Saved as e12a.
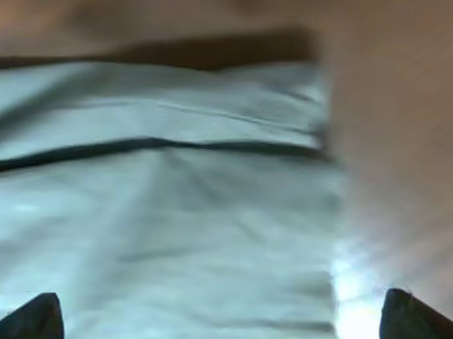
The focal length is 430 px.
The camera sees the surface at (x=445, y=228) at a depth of 18 cm.
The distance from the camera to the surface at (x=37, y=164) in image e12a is 17 cm.
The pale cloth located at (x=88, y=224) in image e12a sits 18 cm from the camera.
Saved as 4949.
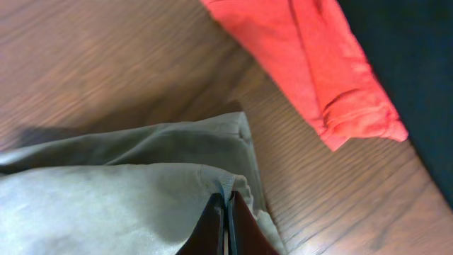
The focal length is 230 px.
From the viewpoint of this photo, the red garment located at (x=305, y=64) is 21 cm away.
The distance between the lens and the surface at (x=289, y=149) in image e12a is 17 cm.
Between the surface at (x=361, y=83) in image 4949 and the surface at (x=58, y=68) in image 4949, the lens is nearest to the surface at (x=361, y=83) in image 4949.
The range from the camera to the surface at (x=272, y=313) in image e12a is 20 cm.
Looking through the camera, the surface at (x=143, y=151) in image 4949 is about 22 cm away.
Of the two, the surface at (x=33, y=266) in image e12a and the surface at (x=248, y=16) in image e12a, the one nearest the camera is the surface at (x=248, y=16) in image e12a.
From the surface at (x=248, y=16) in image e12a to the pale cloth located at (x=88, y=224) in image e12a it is 10 cm.
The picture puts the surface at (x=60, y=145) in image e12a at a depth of 17 cm.
